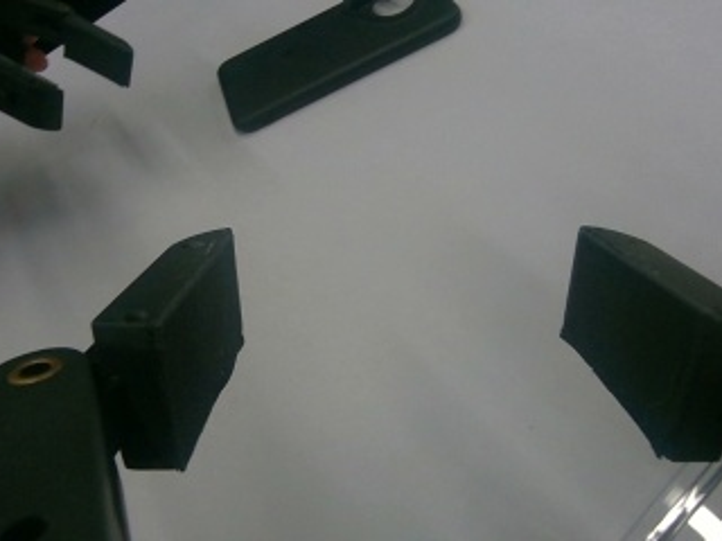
Range to point (134, 449)? Measure in cm.
Approx. 7.7 centimeters

what depth is point (330, 415) at
Measure in cm.
Approx. 20.9 centimeters

what's the real distance point (330, 415) to point (134, 449)
Measure in cm.
Approx. 13.8 centimeters

Camera distance of point (213, 499)? Measure in cm.
Approx. 20.6 centimeters

Point (450, 300) and point (366, 174): which of them is farther from the lens?
Point (366, 174)

I'm wondering how far point (450, 300) is from point (348, 397). Measure in cm.
Approx. 6.2 centimeters

Any idea how far point (323, 170) is from point (213, 499)? Measure in cm.
Approx. 17.8 centimeters

